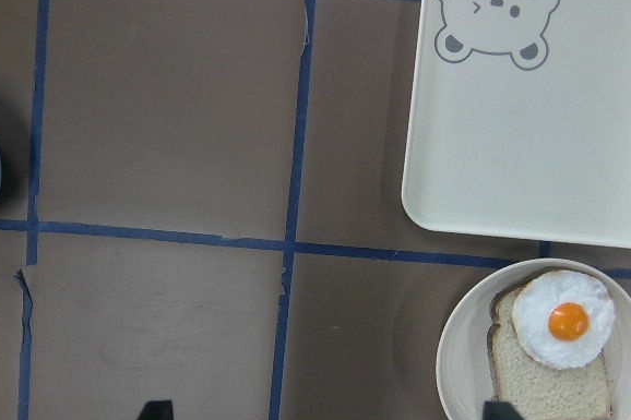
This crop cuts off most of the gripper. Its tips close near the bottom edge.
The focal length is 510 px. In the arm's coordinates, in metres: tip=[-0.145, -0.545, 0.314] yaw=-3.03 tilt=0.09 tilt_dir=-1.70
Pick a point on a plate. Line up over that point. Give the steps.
Plate: pixel (464, 385)
Where the gripper would land: (293, 282)
Offset right in the picture ≈ 0.161 m
Offset up in the picture ≈ -0.101 m
Picture right, in the arm's axes = (cos(yaw), sin(yaw)) = (cos(-3.03), sin(-3.03)) = (-0.994, -0.111)
Picture up, in the arm's axes = (-sin(yaw), cos(yaw)) = (0.111, -0.994)
Move = offset right × picture right + offset up × picture up = 0.161 × (-0.994, -0.111) + (-0.101) × (0.111, -0.994) = (-0.171, 0.083) m
Target = tip + move = (-0.145, -0.545) + (-0.171, 0.083) = (-0.316, -0.462) m
Distance to move = √((-0.171)² + 0.083²) = 0.190 m
Lined up before moving (within 0.02 m)? 0.190 ≥ 0.02, so no
